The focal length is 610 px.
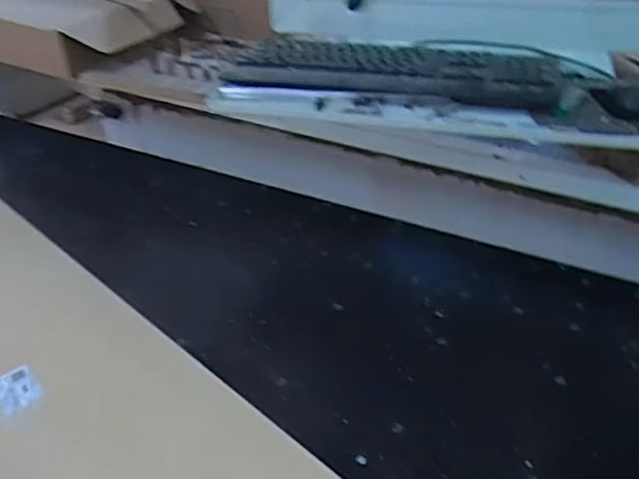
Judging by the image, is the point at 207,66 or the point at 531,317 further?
the point at 207,66

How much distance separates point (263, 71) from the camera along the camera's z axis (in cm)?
84.2

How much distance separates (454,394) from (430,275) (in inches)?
8.49

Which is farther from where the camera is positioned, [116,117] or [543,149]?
[116,117]

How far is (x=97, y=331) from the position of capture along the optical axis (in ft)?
2.373

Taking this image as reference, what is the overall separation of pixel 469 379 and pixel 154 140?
1063mm

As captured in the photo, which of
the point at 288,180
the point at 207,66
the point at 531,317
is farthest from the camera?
the point at 288,180

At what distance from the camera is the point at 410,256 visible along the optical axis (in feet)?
2.854

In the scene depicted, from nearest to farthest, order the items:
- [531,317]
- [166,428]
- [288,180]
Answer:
[166,428]
[531,317]
[288,180]

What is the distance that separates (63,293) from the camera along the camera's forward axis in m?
0.761

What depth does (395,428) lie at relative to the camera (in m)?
0.638

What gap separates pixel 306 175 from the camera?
1.402m

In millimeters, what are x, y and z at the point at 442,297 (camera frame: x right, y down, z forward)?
(166, 77, 807)

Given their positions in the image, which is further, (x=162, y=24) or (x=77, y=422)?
(x=162, y=24)

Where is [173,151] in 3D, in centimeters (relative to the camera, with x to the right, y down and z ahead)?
(-35.2, -21.1, 148.2)

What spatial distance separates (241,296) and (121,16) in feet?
1.983

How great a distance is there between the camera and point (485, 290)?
32.05 inches

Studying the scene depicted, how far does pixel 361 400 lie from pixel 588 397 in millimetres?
252

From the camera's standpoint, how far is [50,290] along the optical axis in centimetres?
75.9

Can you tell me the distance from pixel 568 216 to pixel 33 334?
903 millimetres

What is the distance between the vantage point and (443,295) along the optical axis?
809 millimetres

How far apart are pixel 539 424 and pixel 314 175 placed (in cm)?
87.6

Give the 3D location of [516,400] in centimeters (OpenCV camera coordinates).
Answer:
(21.3, 17.5, 64.9)
